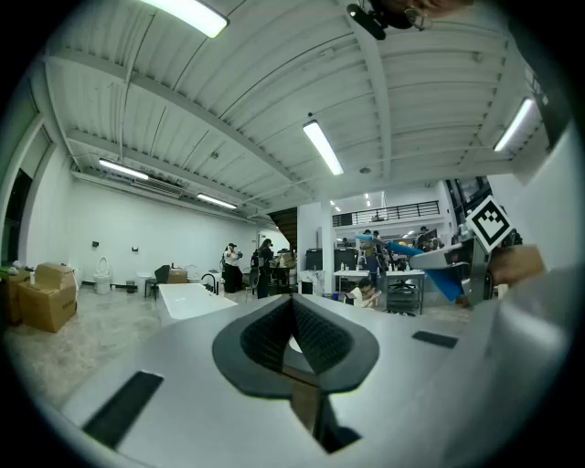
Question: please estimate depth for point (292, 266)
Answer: 3.97 metres

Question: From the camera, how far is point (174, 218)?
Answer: 3.31 metres

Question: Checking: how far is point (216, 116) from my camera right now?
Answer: 1.38 metres

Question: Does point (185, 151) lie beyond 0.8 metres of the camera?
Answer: Yes

